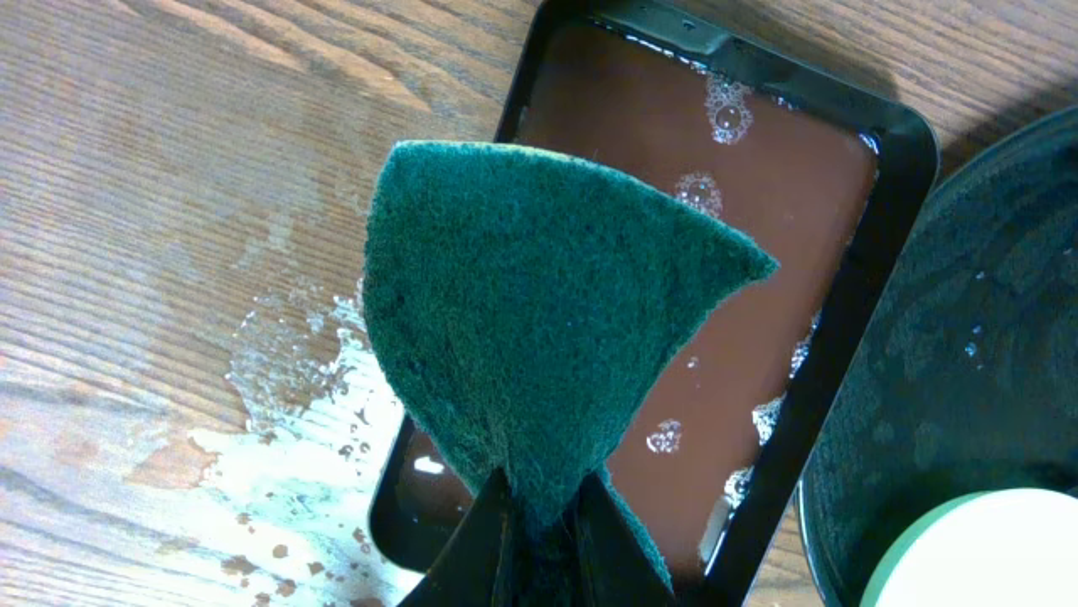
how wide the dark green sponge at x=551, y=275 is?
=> 6.0 centimeters
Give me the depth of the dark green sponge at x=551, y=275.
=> 8.9 centimeters
